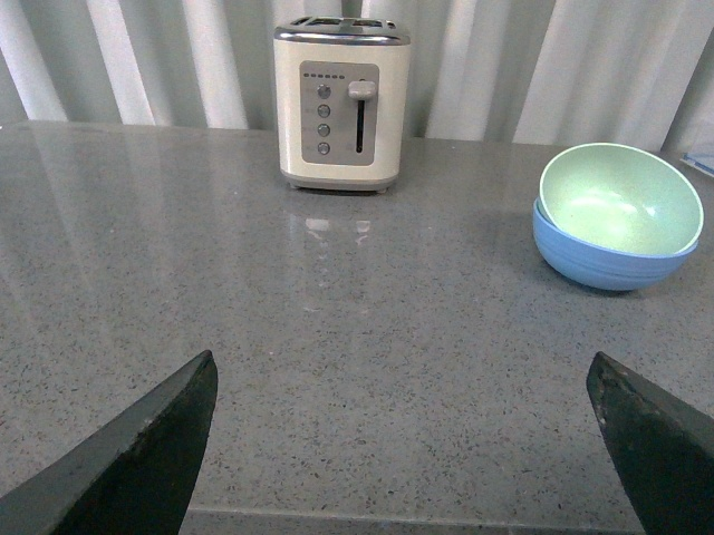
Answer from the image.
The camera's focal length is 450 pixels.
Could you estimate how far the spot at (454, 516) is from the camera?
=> Roughly 224 mm.
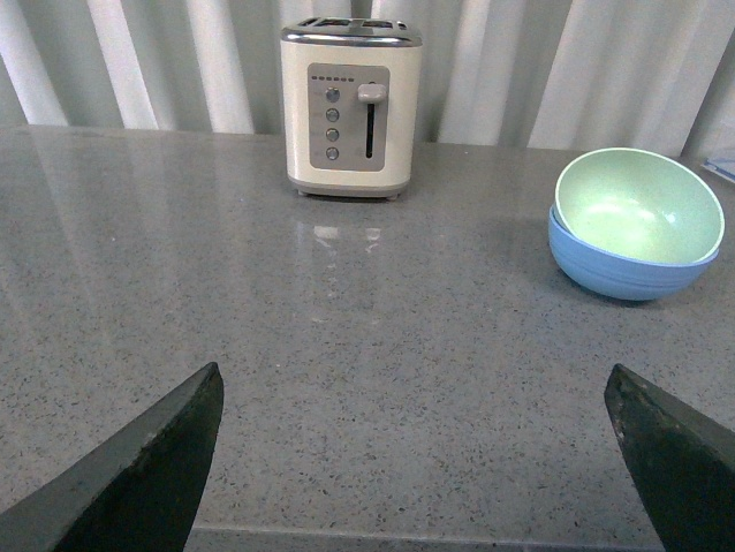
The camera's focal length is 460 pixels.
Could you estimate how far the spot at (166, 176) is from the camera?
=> Roughly 624 mm.
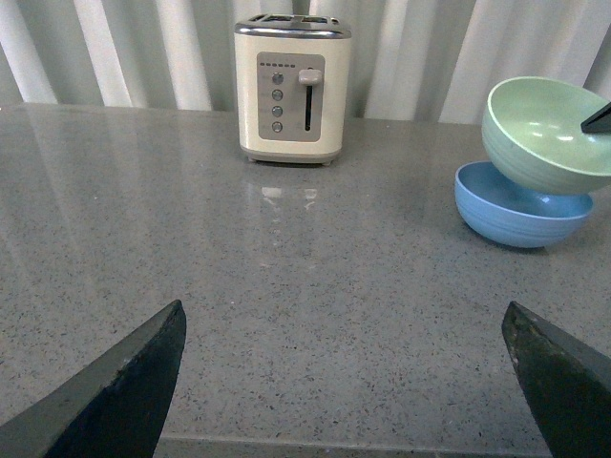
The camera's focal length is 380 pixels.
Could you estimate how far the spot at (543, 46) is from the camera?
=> Roughly 723 mm.
